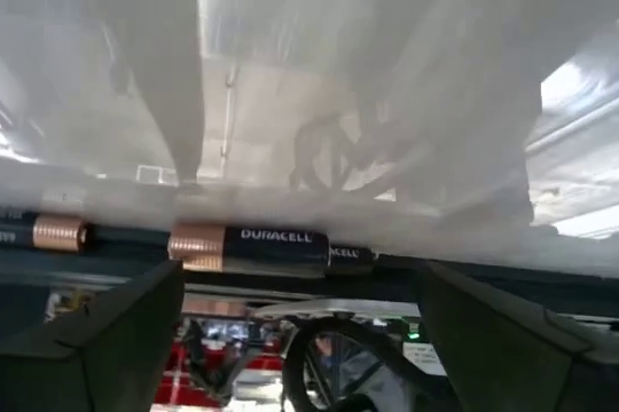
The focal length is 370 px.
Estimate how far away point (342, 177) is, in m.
0.083
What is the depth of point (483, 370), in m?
0.080
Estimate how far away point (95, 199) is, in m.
0.111
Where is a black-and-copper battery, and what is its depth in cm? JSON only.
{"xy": [236, 250], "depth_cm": 11.7}
